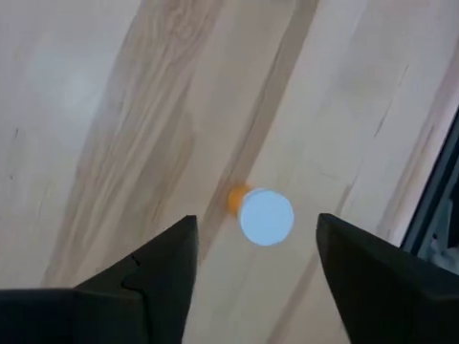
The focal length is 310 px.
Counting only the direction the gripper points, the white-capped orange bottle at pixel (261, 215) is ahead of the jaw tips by 3.7 centimetres.
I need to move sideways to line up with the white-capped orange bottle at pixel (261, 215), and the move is 0.5 centimetres to the right.
